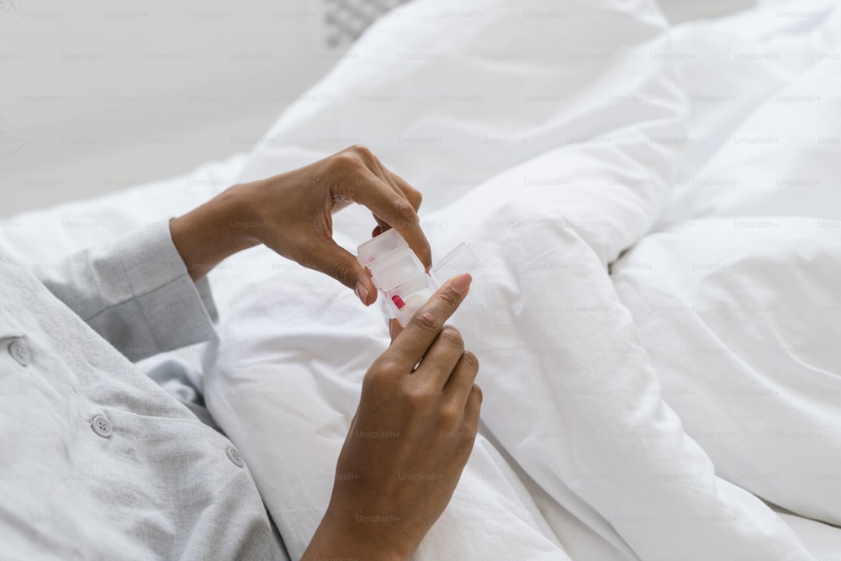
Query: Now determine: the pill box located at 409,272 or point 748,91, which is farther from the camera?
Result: The farther one is point 748,91.
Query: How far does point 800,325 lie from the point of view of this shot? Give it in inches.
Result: Around 37.0 in.
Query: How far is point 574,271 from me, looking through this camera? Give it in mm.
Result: The camera is 938 mm from point 574,271.
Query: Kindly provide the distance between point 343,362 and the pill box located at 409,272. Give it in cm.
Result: Around 11.8 cm.
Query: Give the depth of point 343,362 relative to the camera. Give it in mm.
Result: Roughly 966 mm.
